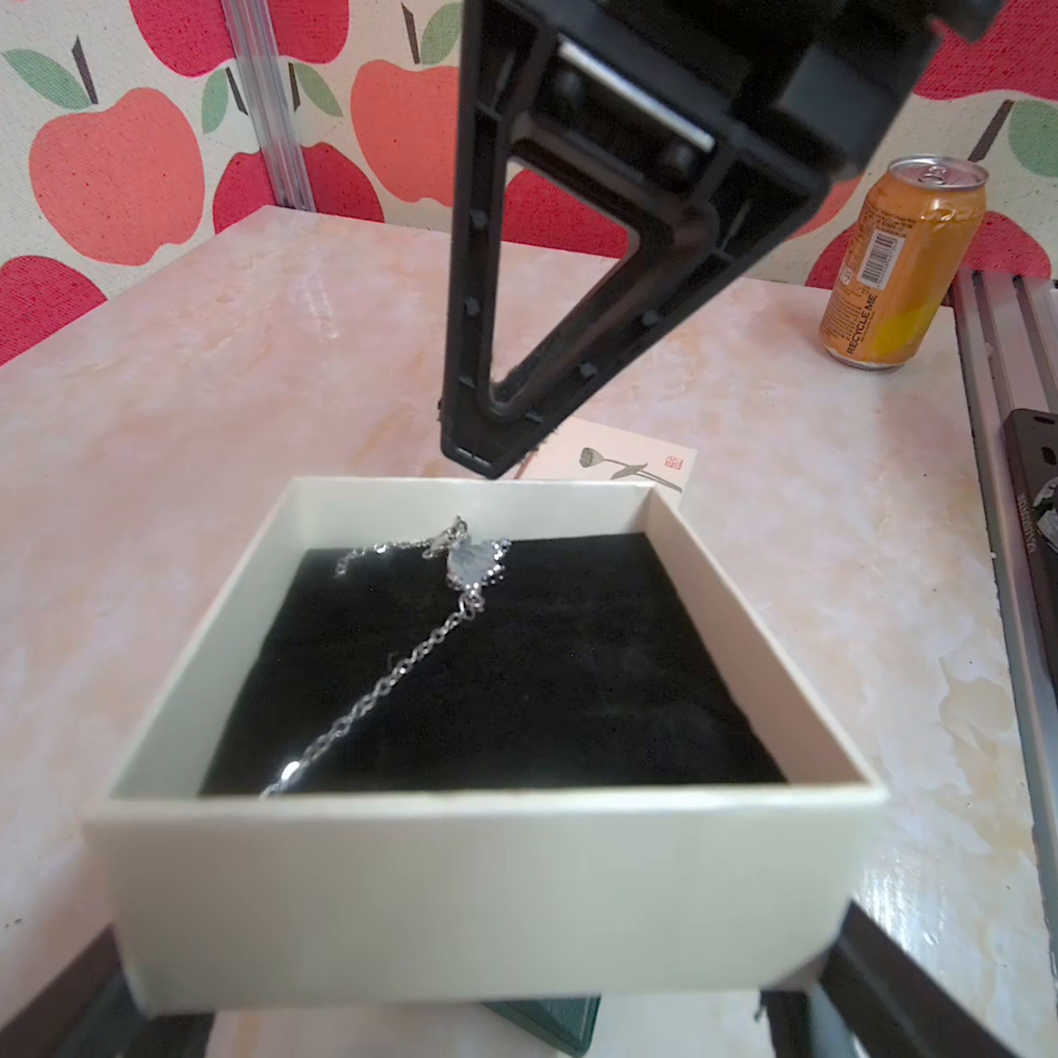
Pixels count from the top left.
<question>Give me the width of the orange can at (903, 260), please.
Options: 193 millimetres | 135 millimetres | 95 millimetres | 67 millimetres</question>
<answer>67 millimetres</answer>
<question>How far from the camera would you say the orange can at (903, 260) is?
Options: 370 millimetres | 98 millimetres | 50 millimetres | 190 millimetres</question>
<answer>370 millimetres</answer>
